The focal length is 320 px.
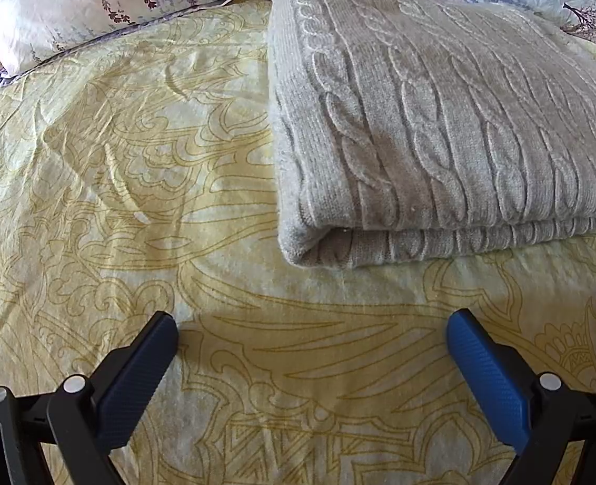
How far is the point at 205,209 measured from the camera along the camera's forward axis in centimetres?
13.6

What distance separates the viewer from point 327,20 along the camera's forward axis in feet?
0.421

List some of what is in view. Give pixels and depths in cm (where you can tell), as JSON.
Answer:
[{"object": "grey cable-knit sweater", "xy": [453, 124]}, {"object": "yellow patterned bedspread", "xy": [105, 198], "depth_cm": 14.5}]

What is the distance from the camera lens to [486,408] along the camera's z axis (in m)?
0.074

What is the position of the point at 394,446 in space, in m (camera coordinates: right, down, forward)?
(0.032, 0.070, 0.092)

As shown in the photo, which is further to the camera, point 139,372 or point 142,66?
point 142,66

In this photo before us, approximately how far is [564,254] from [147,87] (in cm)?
26.5

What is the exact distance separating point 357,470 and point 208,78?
8.57 inches

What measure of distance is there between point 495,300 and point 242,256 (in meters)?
0.103

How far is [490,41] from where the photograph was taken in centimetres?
12.8

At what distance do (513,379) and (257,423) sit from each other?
8.1cm

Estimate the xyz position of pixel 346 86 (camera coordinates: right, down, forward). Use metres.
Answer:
(0.018, -0.057, 0.108)

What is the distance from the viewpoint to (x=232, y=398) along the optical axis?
0.102 meters

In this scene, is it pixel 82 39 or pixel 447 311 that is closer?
pixel 447 311

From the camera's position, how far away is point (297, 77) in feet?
0.372

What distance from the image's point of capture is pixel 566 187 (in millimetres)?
98

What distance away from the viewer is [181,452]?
0.093 meters

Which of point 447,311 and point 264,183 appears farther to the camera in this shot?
point 264,183
